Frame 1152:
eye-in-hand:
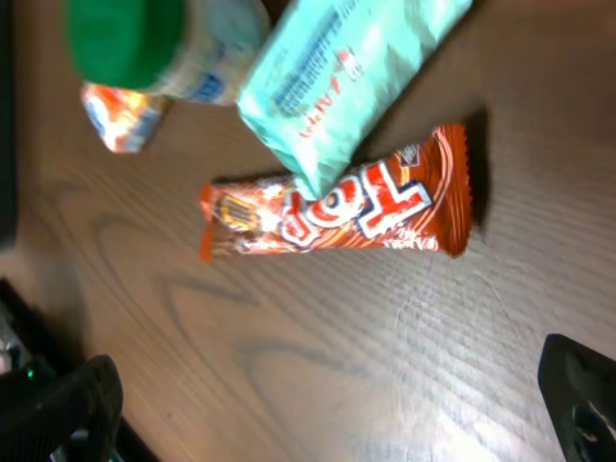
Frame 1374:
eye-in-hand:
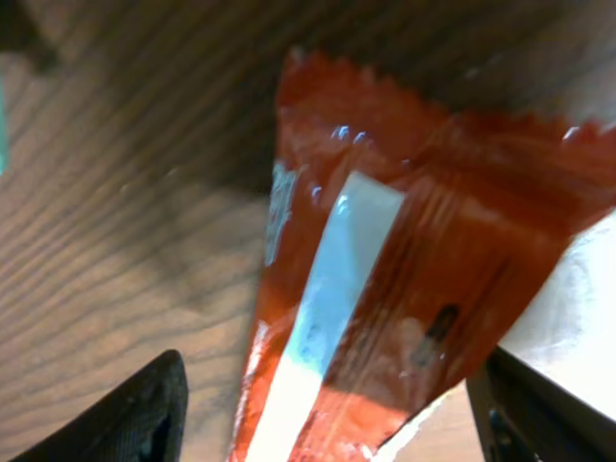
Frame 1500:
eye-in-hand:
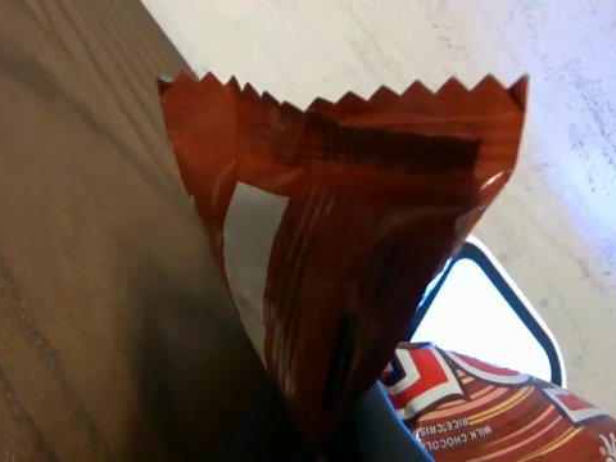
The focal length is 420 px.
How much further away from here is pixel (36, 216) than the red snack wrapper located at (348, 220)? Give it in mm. Approx. 76 mm
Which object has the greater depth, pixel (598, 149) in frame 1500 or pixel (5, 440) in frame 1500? Pixel (598, 149) in frame 1500
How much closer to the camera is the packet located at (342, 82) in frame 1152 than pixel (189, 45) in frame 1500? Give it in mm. 47 mm
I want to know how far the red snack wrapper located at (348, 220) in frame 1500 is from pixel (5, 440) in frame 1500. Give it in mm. Approx. 111 mm
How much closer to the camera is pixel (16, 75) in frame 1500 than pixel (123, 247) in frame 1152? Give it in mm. 207 mm
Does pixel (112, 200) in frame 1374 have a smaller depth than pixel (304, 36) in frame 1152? Yes
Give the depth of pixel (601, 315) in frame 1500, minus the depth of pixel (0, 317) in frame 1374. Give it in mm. 46 mm
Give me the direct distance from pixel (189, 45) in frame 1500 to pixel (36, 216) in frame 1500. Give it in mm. Approx. 129 mm
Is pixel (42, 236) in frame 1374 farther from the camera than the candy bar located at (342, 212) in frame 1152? No
